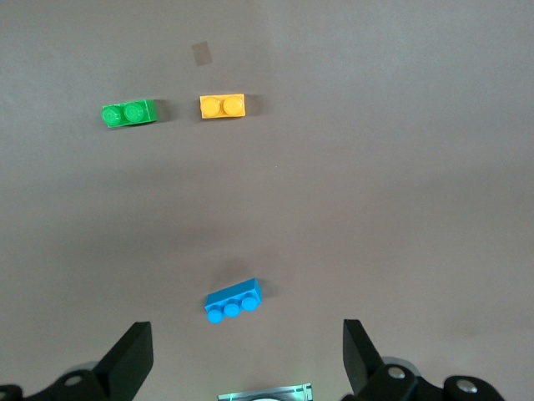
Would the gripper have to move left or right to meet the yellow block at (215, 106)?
Left
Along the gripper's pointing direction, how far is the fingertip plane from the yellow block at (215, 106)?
11.8 in
